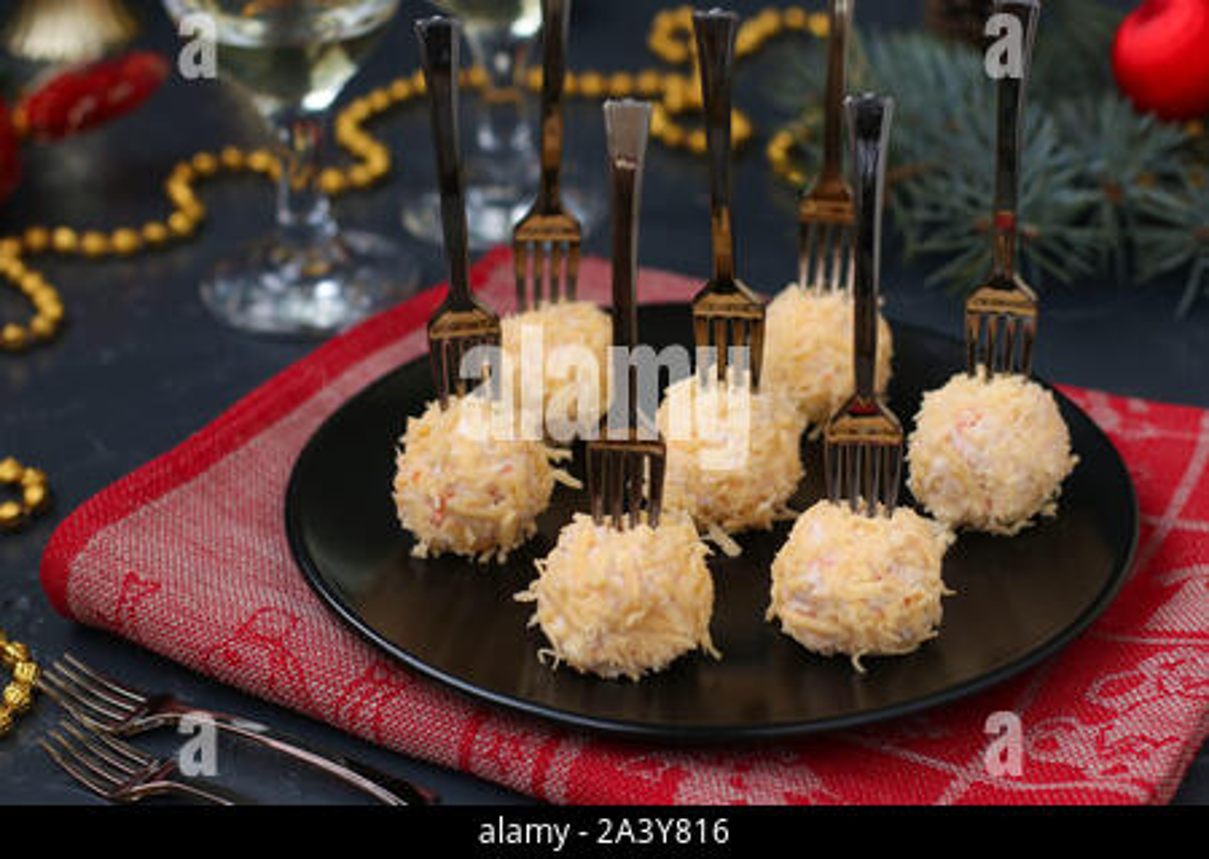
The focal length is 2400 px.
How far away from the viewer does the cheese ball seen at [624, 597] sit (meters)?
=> Maybe 0.540m.
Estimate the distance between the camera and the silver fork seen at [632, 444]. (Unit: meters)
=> It's 0.557m away.
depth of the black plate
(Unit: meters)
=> 0.556m, roughly.
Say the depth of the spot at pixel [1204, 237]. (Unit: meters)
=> Its depth is about 0.772m.
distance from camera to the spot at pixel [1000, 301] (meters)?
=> 0.610m from the camera.
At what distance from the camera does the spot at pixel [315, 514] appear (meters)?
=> It's 0.608m away.
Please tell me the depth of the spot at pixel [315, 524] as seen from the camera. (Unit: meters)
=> I'd estimate 0.603m.
